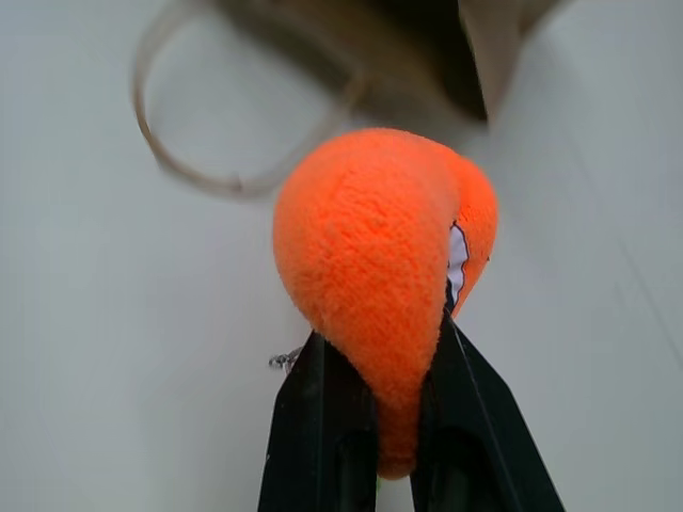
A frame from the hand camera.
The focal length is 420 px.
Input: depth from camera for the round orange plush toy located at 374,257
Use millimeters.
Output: Around 61 millimeters.
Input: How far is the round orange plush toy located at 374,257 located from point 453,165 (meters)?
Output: roughly 0.048 meters
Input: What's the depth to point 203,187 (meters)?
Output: Maybe 0.177 meters.
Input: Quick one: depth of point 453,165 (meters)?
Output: 0.098 meters or so.
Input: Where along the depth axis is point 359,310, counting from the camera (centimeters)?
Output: Roughly 6.2 centimeters from the viewpoint.
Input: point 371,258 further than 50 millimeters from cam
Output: Yes
